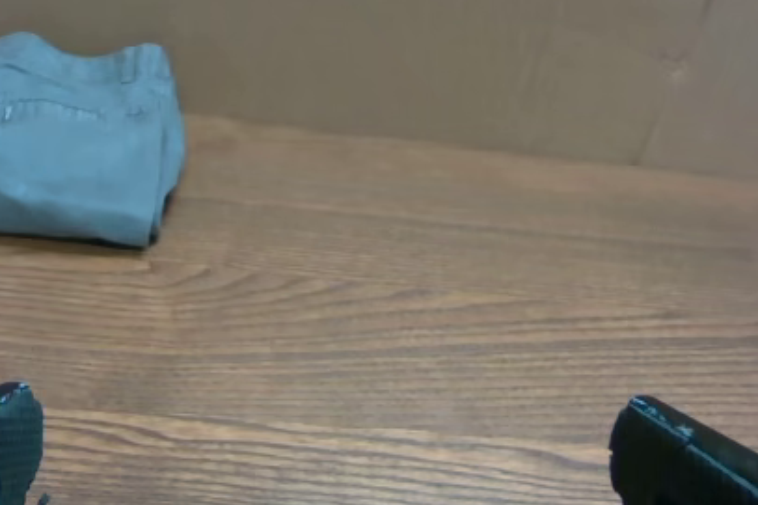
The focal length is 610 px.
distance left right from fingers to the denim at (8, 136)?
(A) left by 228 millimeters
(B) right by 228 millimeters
(A) left by 228 millimeters
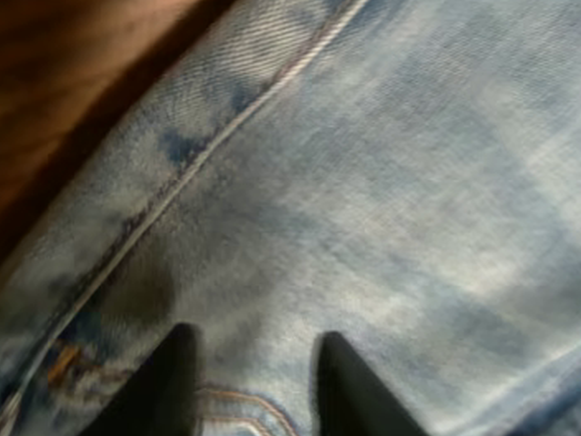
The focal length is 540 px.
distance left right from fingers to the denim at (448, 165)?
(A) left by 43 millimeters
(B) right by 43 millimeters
(B) right by 43 millimeters
